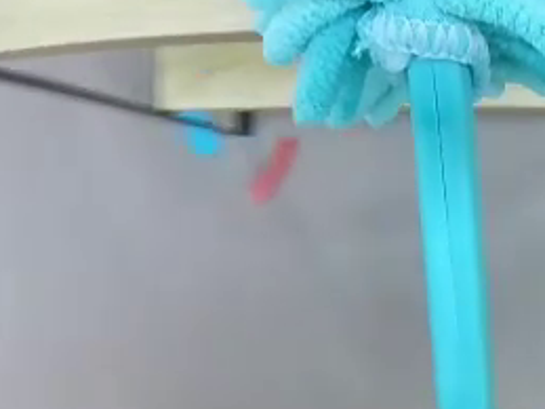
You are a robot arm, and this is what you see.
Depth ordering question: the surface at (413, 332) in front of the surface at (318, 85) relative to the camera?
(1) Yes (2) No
2
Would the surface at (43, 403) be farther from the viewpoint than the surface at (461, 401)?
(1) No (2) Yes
2
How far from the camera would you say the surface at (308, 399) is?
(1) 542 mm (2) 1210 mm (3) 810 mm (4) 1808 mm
1
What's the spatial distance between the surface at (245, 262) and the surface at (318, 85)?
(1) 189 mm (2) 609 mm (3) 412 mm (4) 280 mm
3
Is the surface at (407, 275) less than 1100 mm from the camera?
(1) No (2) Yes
2
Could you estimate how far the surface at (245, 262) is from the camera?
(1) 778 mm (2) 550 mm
2
